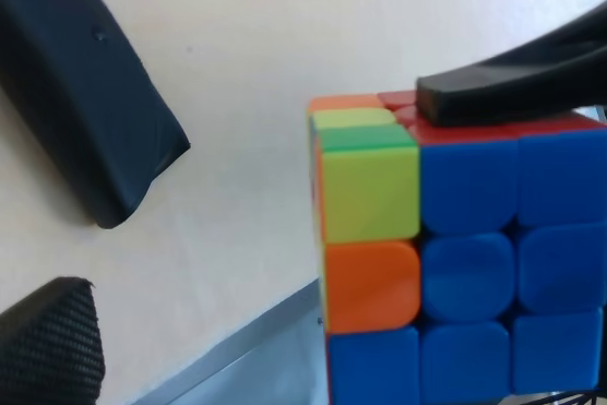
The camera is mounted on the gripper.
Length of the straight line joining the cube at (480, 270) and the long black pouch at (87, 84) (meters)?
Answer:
approximately 0.269 meters
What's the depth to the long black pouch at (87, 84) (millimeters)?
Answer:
approximately 338 millimeters
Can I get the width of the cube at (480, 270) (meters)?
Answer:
approximately 0.018 meters
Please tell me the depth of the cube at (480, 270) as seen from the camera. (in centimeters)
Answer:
approximately 13.0 centimeters
